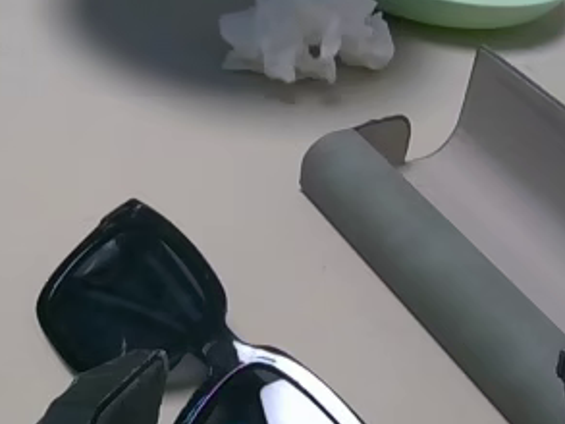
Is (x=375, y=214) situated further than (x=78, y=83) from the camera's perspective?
No

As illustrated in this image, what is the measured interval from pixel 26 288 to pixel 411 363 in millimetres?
128

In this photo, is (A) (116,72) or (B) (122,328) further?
(A) (116,72)

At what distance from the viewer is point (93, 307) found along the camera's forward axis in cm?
22.9

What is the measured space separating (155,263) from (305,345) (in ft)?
0.181

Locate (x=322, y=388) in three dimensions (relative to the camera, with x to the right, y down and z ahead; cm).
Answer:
(1.1, 4.9, 20.7)

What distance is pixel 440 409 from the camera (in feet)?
0.768

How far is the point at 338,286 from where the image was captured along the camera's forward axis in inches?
10.63

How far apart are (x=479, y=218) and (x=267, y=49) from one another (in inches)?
4.94

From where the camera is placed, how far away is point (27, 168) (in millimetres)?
287

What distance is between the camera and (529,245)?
0.996ft

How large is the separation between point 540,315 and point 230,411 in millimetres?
106

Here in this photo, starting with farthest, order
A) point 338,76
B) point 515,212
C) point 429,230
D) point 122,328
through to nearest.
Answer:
point 338,76, point 515,212, point 429,230, point 122,328

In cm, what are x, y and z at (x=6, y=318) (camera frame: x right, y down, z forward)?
(-8.5, 3.3, 23.0)

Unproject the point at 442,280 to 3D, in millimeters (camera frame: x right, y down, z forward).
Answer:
(54, 23, 257)

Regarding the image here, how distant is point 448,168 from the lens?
0.337 m

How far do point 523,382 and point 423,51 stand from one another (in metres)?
0.238

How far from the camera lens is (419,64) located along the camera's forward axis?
0.411 meters

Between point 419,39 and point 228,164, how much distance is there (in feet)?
0.570

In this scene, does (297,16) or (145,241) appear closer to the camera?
(145,241)

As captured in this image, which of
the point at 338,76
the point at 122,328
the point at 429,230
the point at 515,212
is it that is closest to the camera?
the point at 122,328

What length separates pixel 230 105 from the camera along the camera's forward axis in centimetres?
34.8

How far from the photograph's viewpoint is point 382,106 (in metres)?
0.371
